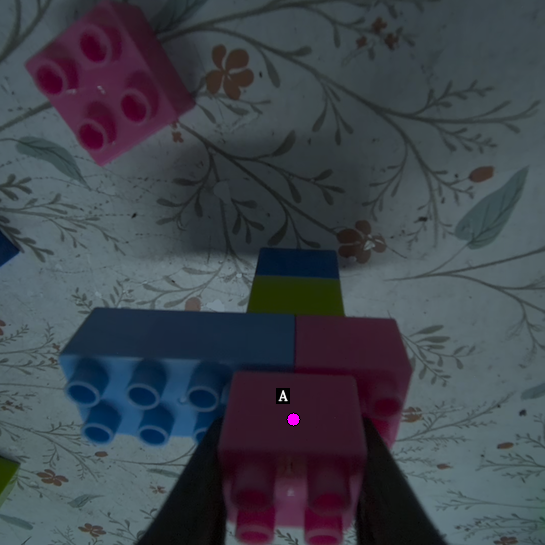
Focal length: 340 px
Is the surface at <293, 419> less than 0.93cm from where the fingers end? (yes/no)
no
